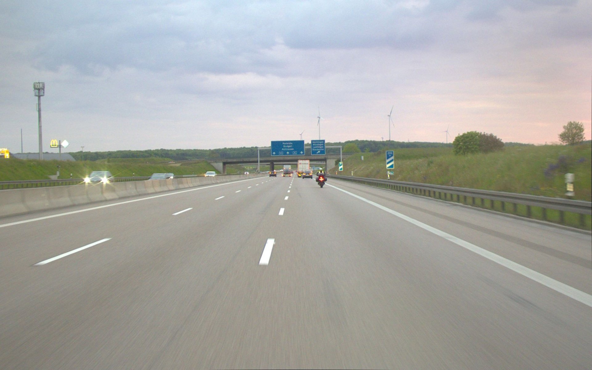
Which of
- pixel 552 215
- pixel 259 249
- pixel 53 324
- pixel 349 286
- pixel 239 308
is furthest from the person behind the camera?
pixel 552 215

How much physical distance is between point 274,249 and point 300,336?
9.32 m

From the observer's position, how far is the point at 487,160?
64.0 m

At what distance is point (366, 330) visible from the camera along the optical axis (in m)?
9.67

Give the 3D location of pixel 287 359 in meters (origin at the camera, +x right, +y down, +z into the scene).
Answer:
(-0.05, 1.37, 8.21)

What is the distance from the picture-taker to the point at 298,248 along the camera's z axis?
19.3m

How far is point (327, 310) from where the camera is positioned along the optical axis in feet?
36.7

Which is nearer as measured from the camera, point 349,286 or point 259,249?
point 349,286

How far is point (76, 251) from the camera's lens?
60.8ft

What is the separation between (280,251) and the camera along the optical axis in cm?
1851

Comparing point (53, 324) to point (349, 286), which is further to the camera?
point (349, 286)

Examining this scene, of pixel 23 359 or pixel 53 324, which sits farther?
pixel 53 324

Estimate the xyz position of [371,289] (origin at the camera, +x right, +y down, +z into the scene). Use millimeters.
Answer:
(951, 1323, 13012)

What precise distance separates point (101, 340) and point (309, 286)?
4499 mm

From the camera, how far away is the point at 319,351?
28.3 feet

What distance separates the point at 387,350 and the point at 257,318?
2.09 m

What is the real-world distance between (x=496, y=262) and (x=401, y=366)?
29.4ft

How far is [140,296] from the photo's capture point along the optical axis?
12109mm

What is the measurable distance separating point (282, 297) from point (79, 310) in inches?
95.9

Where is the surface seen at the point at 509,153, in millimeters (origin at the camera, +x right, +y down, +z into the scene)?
(11693, -1512, 57339)

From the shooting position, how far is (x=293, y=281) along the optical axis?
13730mm

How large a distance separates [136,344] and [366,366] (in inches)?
82.0

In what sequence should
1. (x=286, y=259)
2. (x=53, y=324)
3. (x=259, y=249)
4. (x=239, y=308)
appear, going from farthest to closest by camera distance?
(x=259, y=249), (x=286, y=259), (x=239, y=308), (x=53, y=324)
